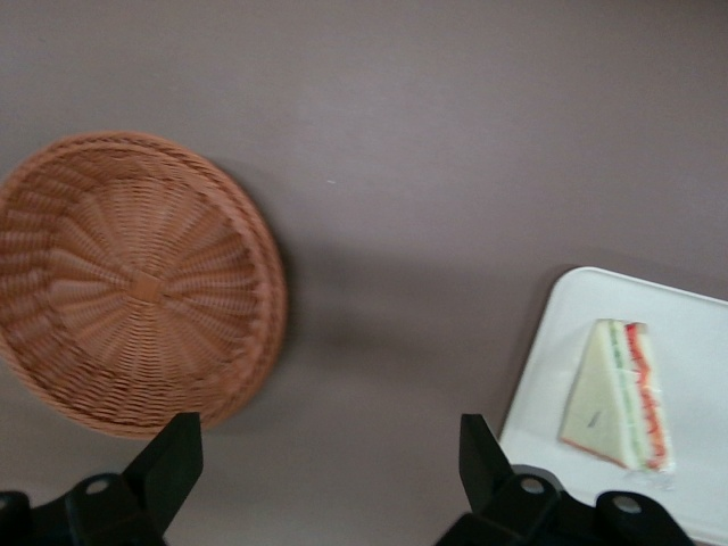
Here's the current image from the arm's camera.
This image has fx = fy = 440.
- viewer distance to the sandwich at <620, 399>: 392 mm
- more remote of the surface at <644, 428> and the cream tray at <694, 330>: The cream tray at <694, 330>
- distance from camera to the reddish-brown wicker basket at <137, 278>: 444 mm
